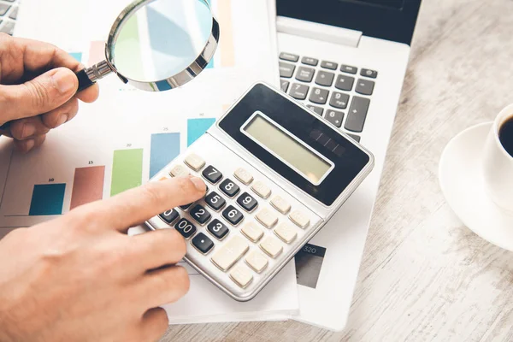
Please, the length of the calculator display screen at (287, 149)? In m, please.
0.071 m
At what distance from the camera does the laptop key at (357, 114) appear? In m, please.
0.610 m
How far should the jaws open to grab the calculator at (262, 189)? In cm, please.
11.1 cm
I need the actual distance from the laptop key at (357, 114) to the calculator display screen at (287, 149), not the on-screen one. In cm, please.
7.4 cm
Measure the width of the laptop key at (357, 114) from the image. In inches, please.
0.6 in
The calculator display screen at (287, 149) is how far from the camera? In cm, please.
57.5 cm
